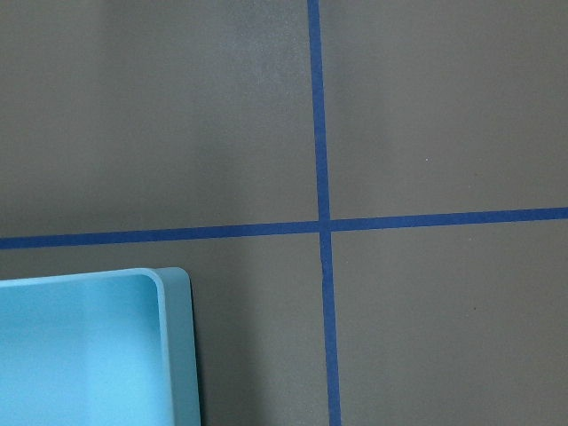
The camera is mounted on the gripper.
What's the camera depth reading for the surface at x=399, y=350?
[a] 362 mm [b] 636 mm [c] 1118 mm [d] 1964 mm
a
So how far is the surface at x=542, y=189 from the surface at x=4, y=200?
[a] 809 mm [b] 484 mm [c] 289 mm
b
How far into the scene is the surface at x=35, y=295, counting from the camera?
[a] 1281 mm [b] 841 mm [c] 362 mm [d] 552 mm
c
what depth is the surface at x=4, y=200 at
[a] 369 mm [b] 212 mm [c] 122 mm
a
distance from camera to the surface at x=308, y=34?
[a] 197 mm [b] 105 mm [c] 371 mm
c
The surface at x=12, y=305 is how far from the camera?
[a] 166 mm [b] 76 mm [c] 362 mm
c
